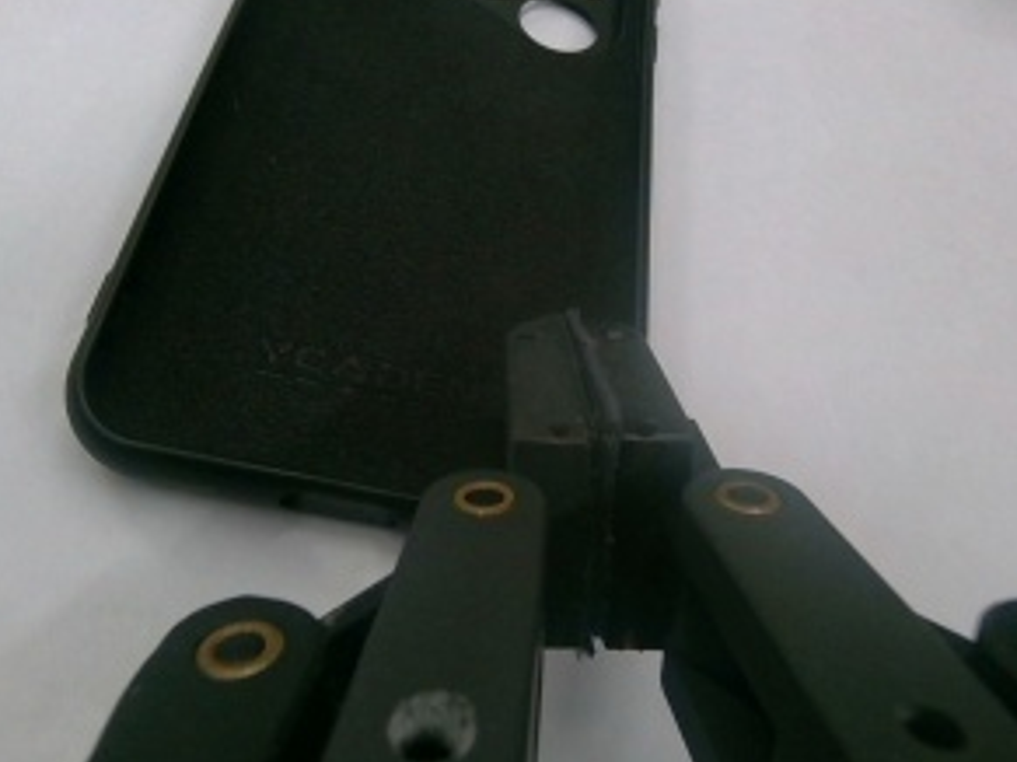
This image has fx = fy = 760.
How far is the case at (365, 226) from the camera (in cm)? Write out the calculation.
Actual size ≈ 8.4 cm
Endpoints: (138, 220), (648, 234)
Apparent size = sqrt((648 - 138)^2 + (234 - 220)^2) = 510 px
Depth = focal length * actual size / apparent size = 760 * 8.4 / 510 = 12.5 cm
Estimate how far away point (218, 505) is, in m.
0.104
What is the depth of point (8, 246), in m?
0.116
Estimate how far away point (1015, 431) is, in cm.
13.8
